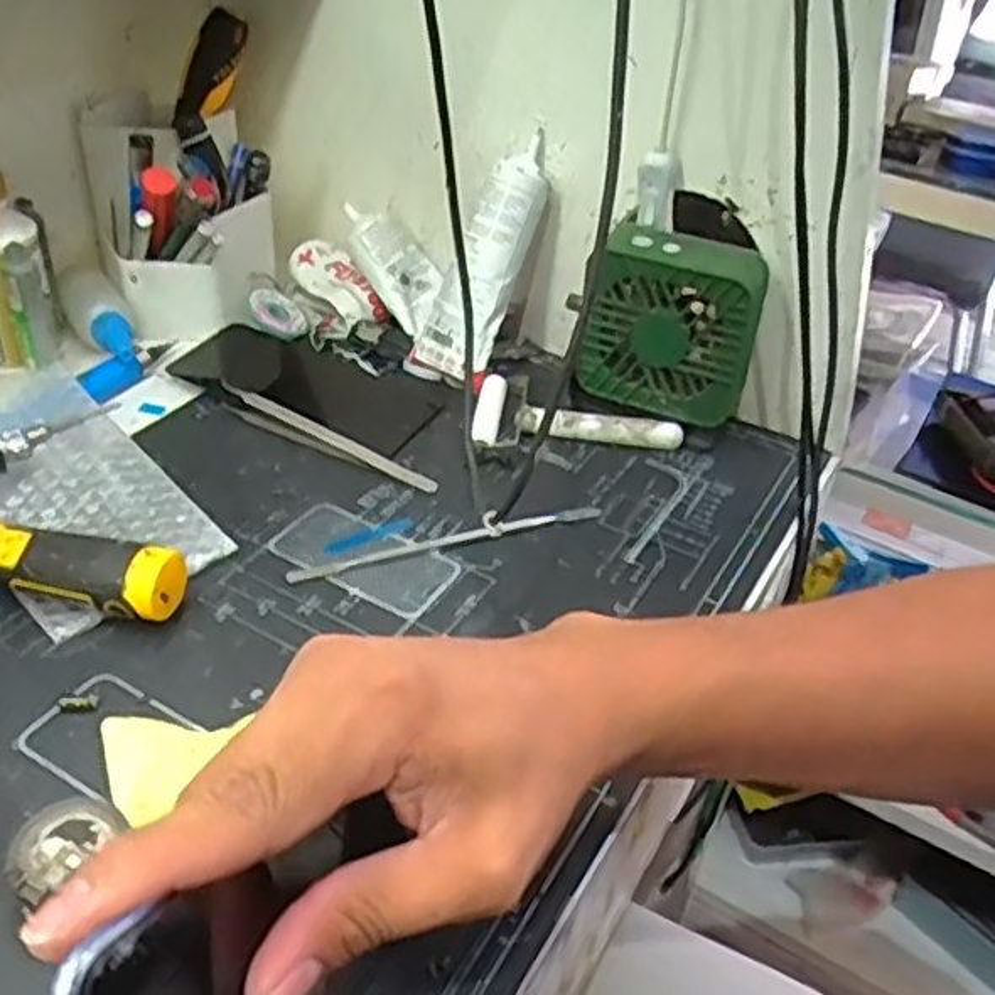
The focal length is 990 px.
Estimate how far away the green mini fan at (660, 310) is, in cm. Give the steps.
Edges: (698, 236), (654, 415)
True size parallel to the image plane ≈ 10.6 cm
Size in the image = √((698 − 654)² + (415 − 236)²) = 184 px
Distance = focal length × true size / size in the image = 990 × 10.6 / 184 = 57.0 cm
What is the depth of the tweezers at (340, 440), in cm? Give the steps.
Edges: (220, 384), (435, 491)
True size parallel to the image plane ≈ 13.4 cm
Size in the image = √((435 − 220)² + (491 − 384)²) = 240 px
Distance = focal length × true size / size in the image = 990 × 13.4 / 240 = 55.3 cm
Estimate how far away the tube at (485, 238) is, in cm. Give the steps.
Edges: (544, 133), (437, 371)
True size parallel to the image plane ≈ 15.6 cm
Size in the image = √((544 − 437)² + (371 − 133)²) = 261 px
Distance = focal length × true size / size in the image = 990 × 15.6 / 261 = 59.2 cm
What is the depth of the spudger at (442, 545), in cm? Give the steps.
Edges: (284, 578), (600, 509)
True size parallel to the image plane ≈ 16.3 cm
Size in the image = √((600 − 284)² + (578 − 509)²) = 323 px
Distance = focal length × true size / size in the image = 990 × 16.3 / 323 = 50.0 cm
